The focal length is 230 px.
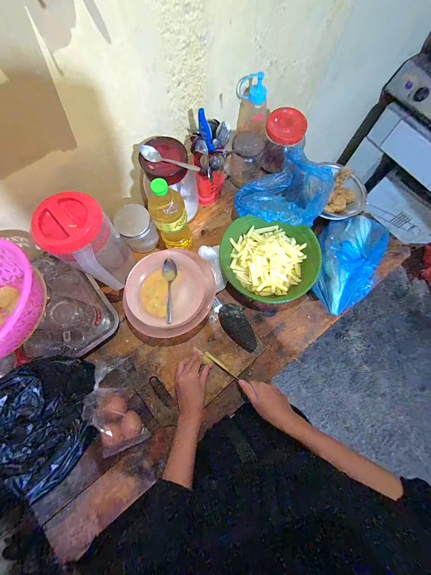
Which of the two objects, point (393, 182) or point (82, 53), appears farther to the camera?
point (393, 182)

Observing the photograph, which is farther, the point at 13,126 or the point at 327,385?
the point at 327,385

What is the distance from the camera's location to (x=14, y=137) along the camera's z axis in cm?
40.5

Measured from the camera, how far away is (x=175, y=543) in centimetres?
46.3

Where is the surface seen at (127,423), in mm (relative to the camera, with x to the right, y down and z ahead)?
(-194, 299, 507)

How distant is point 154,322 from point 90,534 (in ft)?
1.531

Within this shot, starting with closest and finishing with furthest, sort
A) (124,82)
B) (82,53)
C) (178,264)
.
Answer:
1. (82,53)
2. (124,82)
3. (178,264)

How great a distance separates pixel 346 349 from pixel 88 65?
1597 mm

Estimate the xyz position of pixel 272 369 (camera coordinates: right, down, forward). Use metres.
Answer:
(0.143, 0.205, 0.579)

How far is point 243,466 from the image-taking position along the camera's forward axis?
0.497m

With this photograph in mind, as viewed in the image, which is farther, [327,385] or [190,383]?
[327,385]

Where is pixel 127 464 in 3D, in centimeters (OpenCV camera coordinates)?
(-19.8, 39.8, 51.7)

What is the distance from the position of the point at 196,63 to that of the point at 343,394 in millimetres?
1563

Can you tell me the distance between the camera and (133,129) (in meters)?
0.511

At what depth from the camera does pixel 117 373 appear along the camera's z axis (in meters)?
0.563

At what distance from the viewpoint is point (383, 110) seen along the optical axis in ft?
3.640

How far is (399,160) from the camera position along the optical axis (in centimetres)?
117.7

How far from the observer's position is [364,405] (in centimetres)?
131.3

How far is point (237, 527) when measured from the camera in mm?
456

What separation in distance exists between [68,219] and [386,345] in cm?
172.2

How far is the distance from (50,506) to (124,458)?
0.565 feet

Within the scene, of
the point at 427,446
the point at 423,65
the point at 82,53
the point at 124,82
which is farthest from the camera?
the point at 427,446

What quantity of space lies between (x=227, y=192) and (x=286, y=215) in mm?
276
